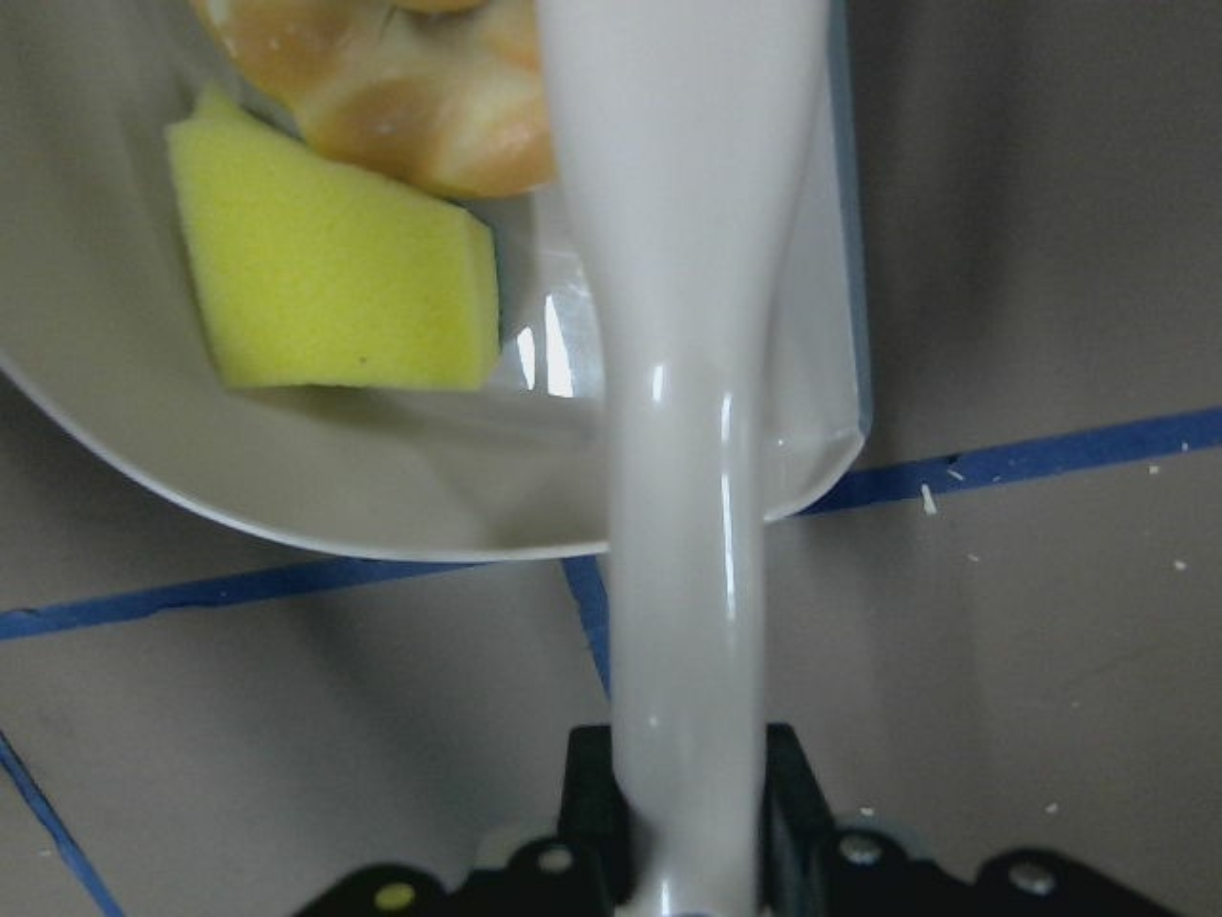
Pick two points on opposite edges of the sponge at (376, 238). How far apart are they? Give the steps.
True size: about 6.2 cm
Opposite edges: (186, 237), (492, 240)
Apparent size = sqrt((492 - 186)^2 + (240 - 237)^2) = 306 px
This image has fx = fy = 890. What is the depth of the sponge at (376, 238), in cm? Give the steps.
Distance = focal length * true size / apparent size = 890 * 6.2 / 306 = 18.0 cm
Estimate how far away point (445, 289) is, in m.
0.181
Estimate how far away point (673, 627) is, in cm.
12.7
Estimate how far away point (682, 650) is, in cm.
12.7
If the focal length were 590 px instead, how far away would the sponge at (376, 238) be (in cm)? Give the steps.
Distance = focal length * true size / apparent size = 590 * 6.2 / 306 = 12.0 cm
